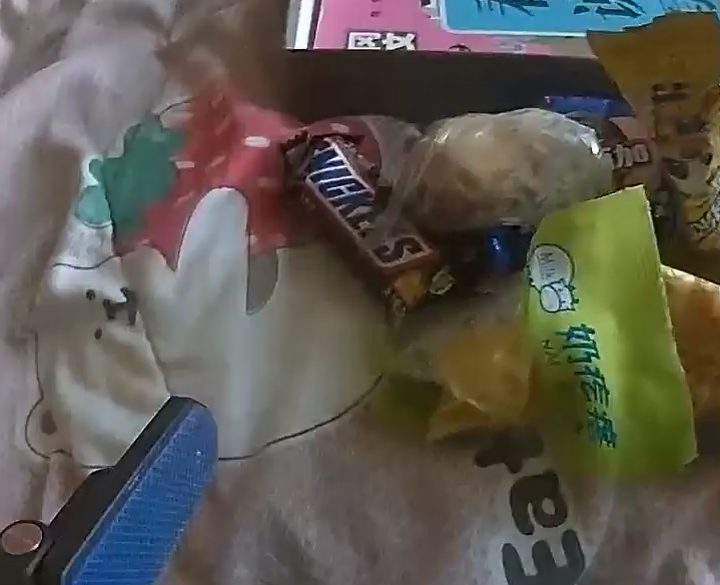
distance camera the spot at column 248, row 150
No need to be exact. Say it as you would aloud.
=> Twenty-one centimetres
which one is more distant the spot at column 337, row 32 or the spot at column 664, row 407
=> The spot at column 337, row 32
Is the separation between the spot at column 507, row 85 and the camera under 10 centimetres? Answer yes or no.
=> No
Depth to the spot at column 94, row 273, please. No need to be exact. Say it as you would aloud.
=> Twenty centimetres
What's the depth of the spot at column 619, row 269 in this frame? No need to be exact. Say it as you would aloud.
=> Fourteen centimetres
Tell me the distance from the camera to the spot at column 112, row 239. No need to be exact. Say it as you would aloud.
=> Twenty centimetres
